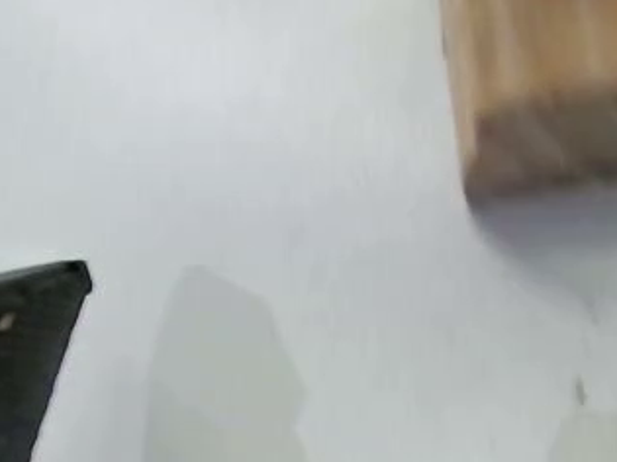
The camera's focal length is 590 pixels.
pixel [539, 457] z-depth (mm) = 94
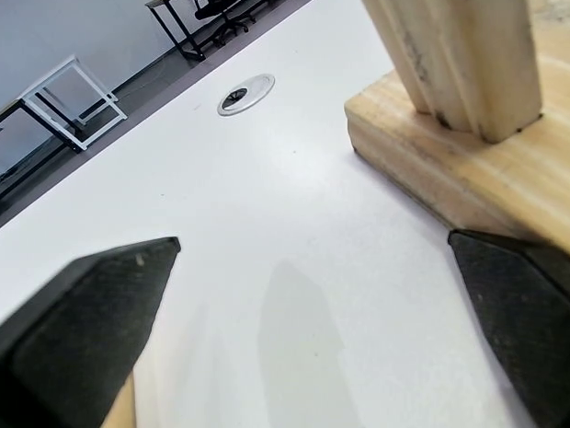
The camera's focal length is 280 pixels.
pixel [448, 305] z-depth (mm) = 96
